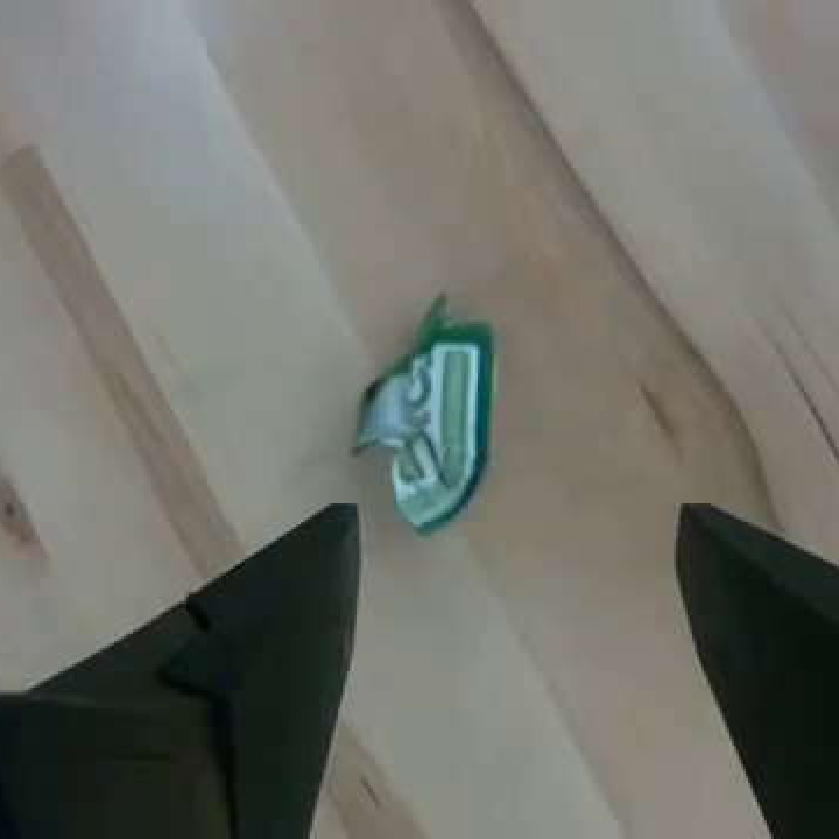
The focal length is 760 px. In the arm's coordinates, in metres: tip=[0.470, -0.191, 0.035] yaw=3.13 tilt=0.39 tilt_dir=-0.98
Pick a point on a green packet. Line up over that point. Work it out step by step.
Green packet: pixel (432, 439)
Spot straight below the gripper: (564, 505)
Error right in the image ≈ -0.023 m
Error up in the image ≈ 0.013 m
Image right, in the arm's axes = (cos(yaw), sin(yaw)) = (cos(3.13), sin(3.13)) = (-1.000, 0.012)
Image up, in the arm's axes = (-sin(yaw), cos(yaw)) = (-0.012, -1.000)
Move = error right × image right + error up × image up = -0.023 × (-1.000, 0.012) + 0.013 × (-0.012, -1.000) = (0.023, -0.013) m
New position = tip + move = (0.470, -0.191) + (0.023, -0.013) = (0.493, -0.204) m
Distance to move = √(0.023² + (-0.013)²) = 0.026 m
Lined up before moving (within 0.02 m)? 0.026 ≥ 0.02, so no
